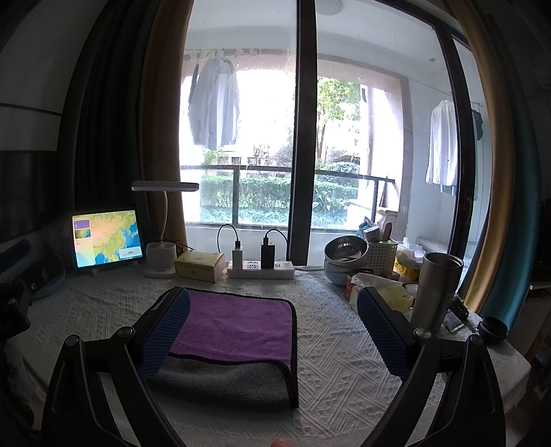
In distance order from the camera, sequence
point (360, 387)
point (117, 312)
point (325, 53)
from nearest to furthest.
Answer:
point (360, 387) < point (117, 312) < point (325, 53)

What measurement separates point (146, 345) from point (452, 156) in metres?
2.049

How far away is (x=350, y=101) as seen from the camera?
159.9cm

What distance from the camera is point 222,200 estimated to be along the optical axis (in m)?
0.784

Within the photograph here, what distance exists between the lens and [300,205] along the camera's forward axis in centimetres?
74.0

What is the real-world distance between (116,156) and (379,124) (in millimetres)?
2000

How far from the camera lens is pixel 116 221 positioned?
54.7 cm

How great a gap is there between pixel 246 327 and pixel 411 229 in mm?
2272

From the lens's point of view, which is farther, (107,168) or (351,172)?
(351,172)

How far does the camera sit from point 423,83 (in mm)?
1439

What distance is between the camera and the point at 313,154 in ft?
2.317

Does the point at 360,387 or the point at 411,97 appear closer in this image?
the point at 360,387

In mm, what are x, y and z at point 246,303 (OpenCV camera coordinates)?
(-63, 176, 448)

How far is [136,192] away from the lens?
1.938ft

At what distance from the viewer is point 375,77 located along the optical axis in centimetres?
152.5

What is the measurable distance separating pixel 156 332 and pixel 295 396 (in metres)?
0.226

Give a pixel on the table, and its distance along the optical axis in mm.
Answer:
(328, 347), 319 mm

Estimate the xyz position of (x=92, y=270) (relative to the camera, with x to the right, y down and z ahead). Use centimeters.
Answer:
(-52.3, 13.4, 43.9)
